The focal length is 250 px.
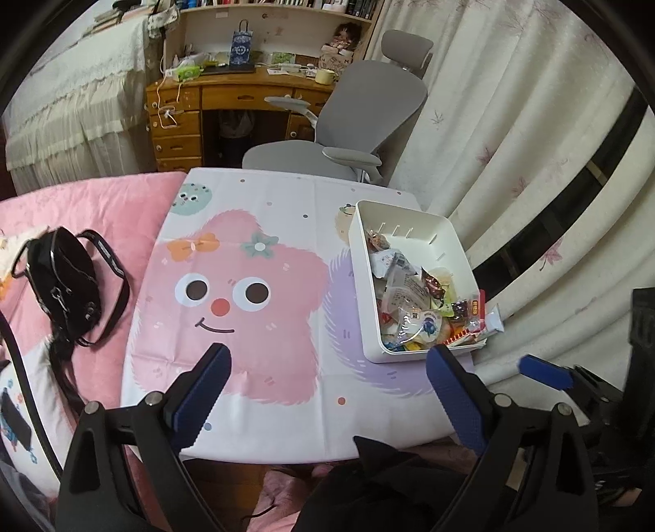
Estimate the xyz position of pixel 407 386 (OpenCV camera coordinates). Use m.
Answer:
(0.143, 0.194, 0.403)

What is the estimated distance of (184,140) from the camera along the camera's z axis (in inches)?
44.93

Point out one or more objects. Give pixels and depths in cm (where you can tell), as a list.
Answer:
- white bin [364, 262]: 42.7 cm
- black handbag [62, 282]
- wooden desk [229, 107]: 104.1 cm
- pink cartoon-face cloth [246, 295]: 43.1 cm
- grey office chair [352, 127]: 89.9 cm

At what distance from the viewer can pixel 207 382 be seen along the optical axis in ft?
0.297

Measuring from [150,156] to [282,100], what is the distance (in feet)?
3.158

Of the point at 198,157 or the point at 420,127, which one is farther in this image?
the point at 198,157

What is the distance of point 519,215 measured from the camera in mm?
363

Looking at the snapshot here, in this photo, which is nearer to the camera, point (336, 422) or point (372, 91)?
point (336, 422)

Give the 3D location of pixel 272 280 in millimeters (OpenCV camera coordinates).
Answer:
(-100, 5, 459)

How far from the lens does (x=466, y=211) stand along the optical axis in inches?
20.08

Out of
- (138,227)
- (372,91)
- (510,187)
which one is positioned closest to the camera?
(510,187)

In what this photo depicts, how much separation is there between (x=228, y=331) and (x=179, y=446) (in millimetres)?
345

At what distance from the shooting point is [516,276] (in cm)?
56.9

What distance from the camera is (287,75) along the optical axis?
3.513 ft

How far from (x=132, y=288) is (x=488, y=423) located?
703 millimetres

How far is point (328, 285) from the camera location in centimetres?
48.1

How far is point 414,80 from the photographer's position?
0.671 meters

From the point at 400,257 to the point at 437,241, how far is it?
18.7 centimetres
